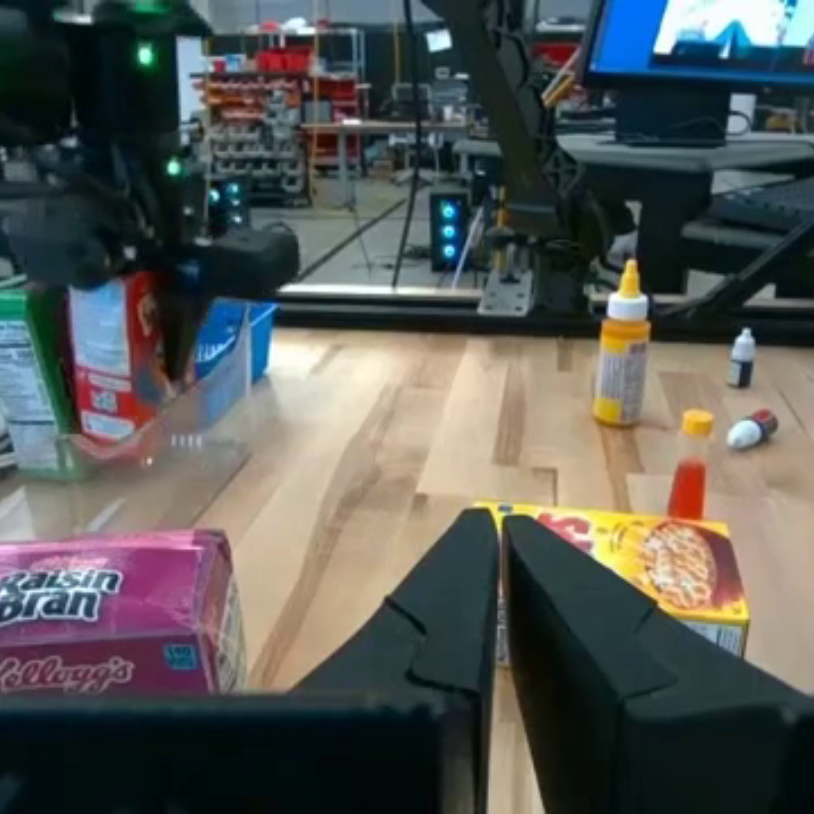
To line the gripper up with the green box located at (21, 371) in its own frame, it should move 26.7 cm to the left and 7.4 cm down.
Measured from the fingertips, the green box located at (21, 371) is 43.6 cm away.
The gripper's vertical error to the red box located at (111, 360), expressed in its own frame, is 6.5 cm down.
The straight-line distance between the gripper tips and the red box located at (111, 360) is 39.3 cm.
